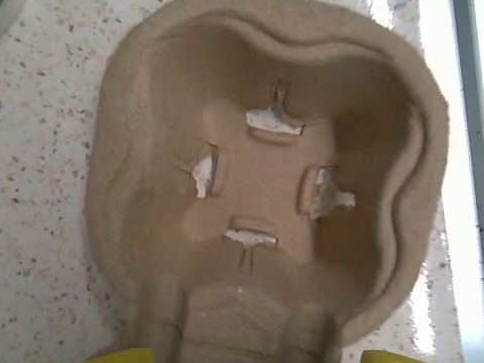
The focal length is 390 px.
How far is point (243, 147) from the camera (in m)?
0.158
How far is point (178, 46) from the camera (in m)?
0.119
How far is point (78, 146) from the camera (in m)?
0.160
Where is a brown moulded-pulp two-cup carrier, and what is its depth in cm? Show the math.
Position in the image: (247, 278)
Edge pixels: (86, 212), (421, 261)
Apparent size = √((421 − 86)² + (261 − 212)²) = 339 px
Actual size ≈ 10.2 cm
Depth = focal length × actual size / apparent size = 390 × 10.2 / 339 = 11.7 cm
